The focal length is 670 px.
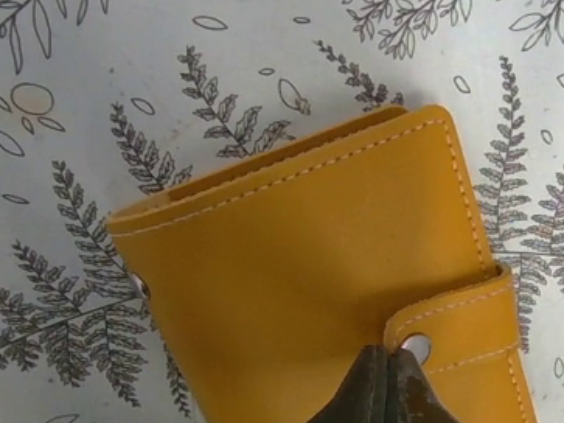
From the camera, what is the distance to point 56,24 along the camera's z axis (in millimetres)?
150

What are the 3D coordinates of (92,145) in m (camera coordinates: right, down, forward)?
(-0.040, -0.014, 0.156)

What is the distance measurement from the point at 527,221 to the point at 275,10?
0.079 m

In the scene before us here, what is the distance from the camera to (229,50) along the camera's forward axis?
0.153m

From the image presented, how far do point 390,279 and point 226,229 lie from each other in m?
0.038

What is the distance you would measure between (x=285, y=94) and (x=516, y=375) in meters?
0.089

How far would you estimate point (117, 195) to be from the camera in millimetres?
159

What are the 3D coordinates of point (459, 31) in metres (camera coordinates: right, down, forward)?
(0.041, -0.041, 0.154)

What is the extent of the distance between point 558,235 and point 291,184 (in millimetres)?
74

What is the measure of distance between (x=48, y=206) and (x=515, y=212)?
110 mm

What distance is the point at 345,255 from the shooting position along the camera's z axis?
0.489ft

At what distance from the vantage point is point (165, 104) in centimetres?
15.5

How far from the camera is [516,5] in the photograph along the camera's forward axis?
0.153 meters

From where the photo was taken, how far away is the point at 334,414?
0.100 m

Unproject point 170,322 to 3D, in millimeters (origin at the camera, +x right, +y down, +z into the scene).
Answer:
(-25, 25, 156)

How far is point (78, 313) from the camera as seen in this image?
166 millimetres

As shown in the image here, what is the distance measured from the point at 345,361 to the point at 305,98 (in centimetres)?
6.1

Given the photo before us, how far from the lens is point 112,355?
6.64 inches
